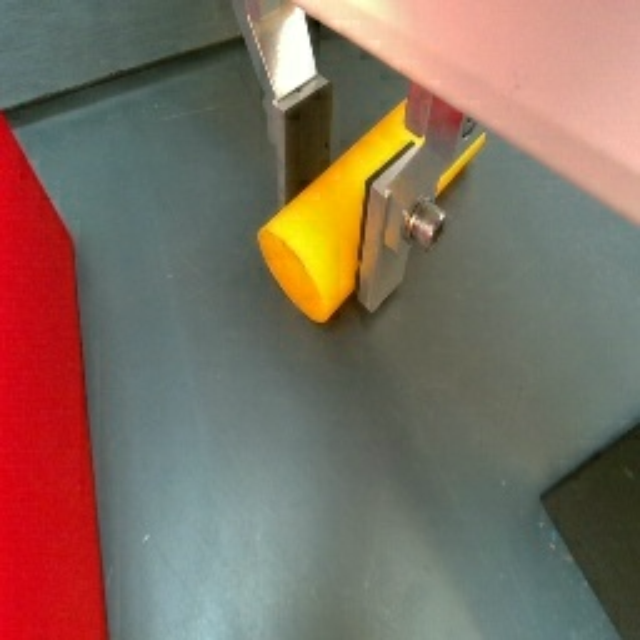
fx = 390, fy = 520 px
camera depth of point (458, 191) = 17 cm.
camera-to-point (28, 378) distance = 10 cm.
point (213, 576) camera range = 11 cm.
